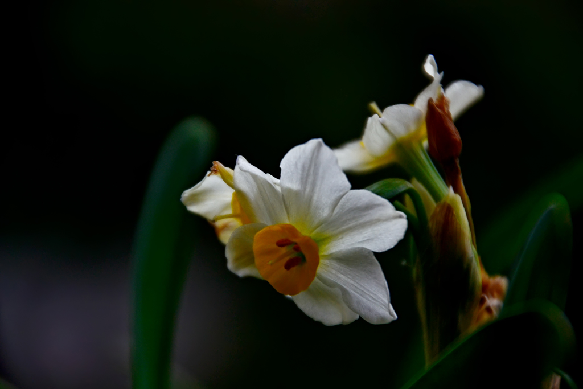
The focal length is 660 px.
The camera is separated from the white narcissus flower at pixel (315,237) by 12.7 cm.
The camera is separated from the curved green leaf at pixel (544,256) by 14.2 cm.
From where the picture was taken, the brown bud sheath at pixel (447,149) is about 13.6 cm away.
